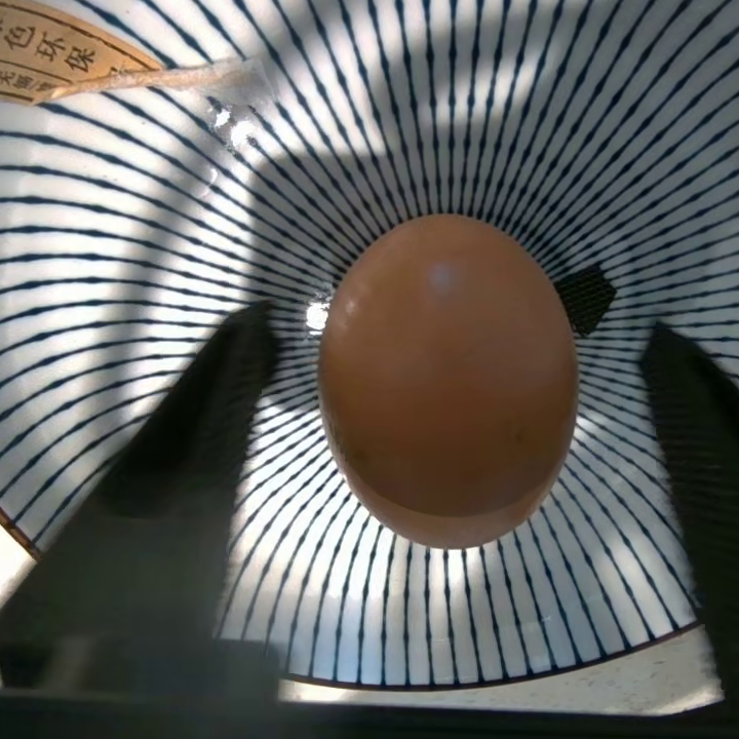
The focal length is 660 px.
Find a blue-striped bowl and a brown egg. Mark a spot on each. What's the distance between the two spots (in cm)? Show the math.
Blue-striped bowl: at (75, 256), depth ≈ 11.2 cm
Brown egg: at (446, 390), depth ≈ 9.8 cm
Difference in the image plane ≈ 6.6 cm
Depth difference = 11.2 − 9.8 = 1.4 cm
Distance = √(difference in the image plane² + depth difference²) = √(6.6² + 1.4²) = 6.7 cm
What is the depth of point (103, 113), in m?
0.099
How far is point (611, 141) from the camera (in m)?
0.116
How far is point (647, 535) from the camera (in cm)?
16.3
